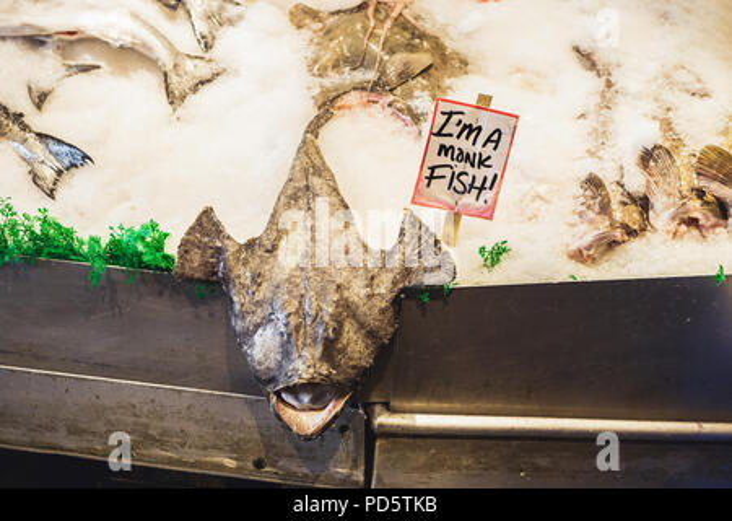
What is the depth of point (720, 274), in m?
2.277
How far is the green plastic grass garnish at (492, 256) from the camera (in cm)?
237.5
